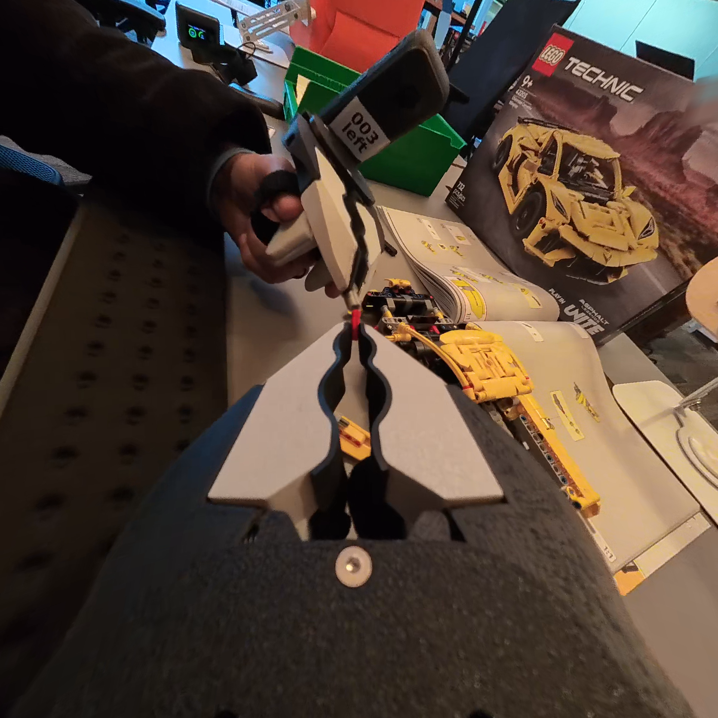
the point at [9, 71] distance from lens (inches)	8.6
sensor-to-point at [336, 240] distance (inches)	6.1
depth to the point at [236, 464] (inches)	2.8
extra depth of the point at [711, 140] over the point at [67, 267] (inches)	4.9
